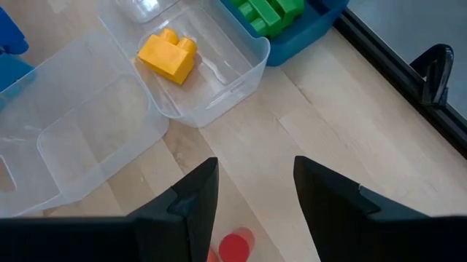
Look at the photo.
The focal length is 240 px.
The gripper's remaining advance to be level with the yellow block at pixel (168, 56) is 0.230 meters.
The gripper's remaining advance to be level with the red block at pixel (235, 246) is 0.078 meters.
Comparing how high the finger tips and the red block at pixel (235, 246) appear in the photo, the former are higher.
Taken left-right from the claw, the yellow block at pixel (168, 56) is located 0.098 meters to the left.
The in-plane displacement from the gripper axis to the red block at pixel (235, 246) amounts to 0.009 meters to the left and 0.128 meters down.
